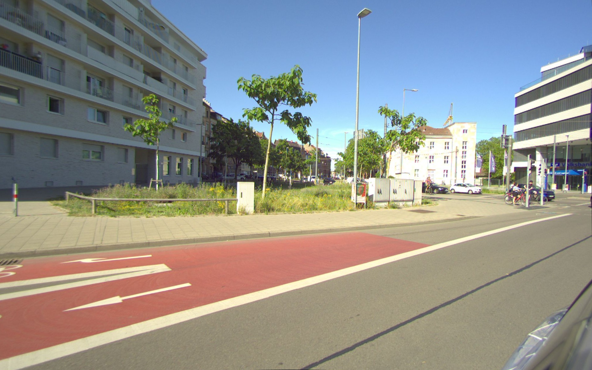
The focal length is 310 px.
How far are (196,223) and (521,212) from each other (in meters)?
15.6

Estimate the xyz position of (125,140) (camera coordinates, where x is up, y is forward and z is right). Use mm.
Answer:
(3770, 29320, -15902)

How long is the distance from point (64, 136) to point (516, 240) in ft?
93.7

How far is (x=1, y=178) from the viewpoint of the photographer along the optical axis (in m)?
19.4

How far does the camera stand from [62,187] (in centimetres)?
2139

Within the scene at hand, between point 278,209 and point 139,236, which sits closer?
point 139,236

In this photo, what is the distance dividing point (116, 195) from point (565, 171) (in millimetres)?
74485

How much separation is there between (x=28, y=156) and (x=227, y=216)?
770 inches

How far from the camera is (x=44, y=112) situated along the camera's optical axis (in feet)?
70.7

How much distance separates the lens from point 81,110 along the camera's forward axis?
80.3ft

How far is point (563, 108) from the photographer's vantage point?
174 ft

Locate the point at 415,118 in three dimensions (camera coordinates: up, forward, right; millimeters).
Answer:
(4025, 20228, 8141)

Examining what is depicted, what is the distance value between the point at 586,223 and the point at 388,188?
7347mm

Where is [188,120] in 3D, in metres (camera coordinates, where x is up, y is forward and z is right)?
(7.56, 39.44, -13.33)

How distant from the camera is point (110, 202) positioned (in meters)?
11.1

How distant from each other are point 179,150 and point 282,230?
33604 millimetres

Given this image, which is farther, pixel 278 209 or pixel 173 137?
pixel 173 137

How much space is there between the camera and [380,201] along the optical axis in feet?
48.4

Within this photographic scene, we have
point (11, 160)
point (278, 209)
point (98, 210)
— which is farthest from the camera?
point (11, 160)

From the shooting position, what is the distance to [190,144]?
41204 millimetres

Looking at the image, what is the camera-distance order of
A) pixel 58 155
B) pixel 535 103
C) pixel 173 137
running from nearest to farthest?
pixel 58 155, pixel 173 137, pixel 535 103

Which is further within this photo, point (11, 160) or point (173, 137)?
point (173, 137)

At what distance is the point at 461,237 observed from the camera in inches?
324
